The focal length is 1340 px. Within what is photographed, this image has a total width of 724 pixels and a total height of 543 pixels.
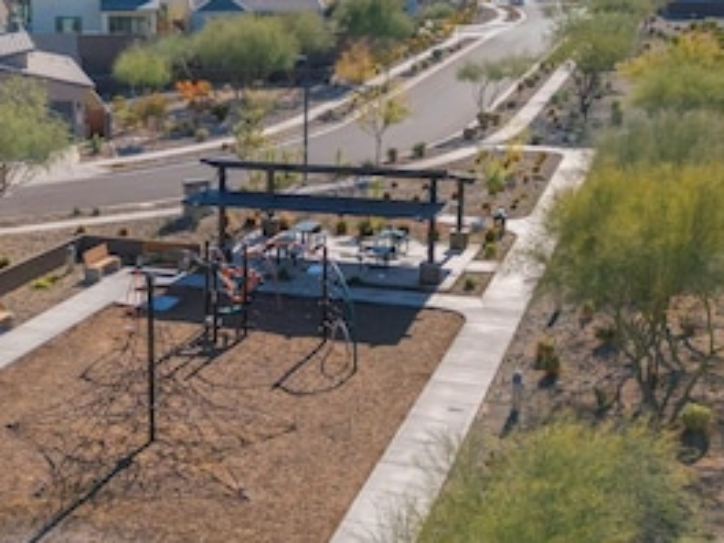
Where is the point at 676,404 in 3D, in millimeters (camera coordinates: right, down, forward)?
(5657, 2407, 25593)

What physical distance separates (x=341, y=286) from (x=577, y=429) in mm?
18666

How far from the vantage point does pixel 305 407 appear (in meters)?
25.7

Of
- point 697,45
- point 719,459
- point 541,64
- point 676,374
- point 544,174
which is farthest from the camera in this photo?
point 541,64

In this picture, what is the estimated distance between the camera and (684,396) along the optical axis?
25.7 metres

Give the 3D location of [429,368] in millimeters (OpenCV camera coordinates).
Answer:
(1349, 2002, 28233)

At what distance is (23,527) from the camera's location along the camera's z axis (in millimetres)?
20078

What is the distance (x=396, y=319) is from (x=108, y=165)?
2532 cm

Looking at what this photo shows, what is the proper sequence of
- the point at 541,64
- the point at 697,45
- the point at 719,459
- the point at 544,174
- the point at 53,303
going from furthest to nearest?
the point at 541,64
the point at 697,45
the point at 544,174
the point at 53,303
the point at 719,459

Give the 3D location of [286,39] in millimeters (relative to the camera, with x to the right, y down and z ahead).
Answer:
(-4251, -13114, 75448)

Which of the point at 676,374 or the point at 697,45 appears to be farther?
the point at 697,45

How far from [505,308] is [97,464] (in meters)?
13.1

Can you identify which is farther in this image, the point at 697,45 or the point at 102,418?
the point at 697,45

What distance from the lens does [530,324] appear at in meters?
31.4

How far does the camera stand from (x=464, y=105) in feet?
229

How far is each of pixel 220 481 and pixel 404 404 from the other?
202 inches

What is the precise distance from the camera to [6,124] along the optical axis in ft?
119

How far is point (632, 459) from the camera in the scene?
14745mm

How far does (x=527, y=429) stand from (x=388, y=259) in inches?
496

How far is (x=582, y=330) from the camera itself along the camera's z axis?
3085 centimetres

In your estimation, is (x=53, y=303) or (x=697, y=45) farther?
(x=697, y=45)

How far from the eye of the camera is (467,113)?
6731 cm

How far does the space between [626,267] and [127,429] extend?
30.1 feet
